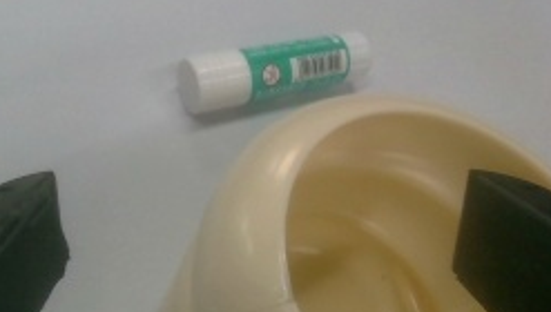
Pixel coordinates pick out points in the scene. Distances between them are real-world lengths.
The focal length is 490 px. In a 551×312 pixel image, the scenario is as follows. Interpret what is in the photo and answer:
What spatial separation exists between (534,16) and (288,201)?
0.339 metres

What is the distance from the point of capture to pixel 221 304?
3.36 inches

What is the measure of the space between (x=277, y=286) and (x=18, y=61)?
0.181 m

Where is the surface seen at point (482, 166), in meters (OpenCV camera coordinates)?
(0.052, 0.003, 0.130)

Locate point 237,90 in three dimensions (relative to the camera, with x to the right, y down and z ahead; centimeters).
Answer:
(-1.8, -2.9, 21.7)

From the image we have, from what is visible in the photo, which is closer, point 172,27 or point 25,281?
point 25,281

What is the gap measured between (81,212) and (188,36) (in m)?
0.112

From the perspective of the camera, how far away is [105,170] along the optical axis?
194 millimetres

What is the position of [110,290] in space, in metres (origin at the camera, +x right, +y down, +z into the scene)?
(-0.060, 0.049, 0.169)

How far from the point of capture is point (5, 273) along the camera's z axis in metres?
0.066

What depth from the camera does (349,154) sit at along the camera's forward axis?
0.131 m

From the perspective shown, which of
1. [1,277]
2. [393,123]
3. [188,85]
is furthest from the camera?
[188,85]

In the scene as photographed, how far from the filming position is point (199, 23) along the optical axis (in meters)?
0.256

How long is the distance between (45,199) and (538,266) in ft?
0.268

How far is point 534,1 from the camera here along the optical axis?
1.239 ft

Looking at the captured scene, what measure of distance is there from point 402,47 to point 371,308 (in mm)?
166

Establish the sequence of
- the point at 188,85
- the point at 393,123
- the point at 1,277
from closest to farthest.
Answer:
the point at 1,277 → the point at 393,123 → the point at 188,85

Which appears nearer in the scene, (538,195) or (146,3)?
(538,195)

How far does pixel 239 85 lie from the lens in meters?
0.216

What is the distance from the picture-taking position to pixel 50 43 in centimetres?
21.7

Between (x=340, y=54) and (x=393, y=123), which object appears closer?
(x=393, y=123)

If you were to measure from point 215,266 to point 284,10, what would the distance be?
222 mm

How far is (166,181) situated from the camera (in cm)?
20.0
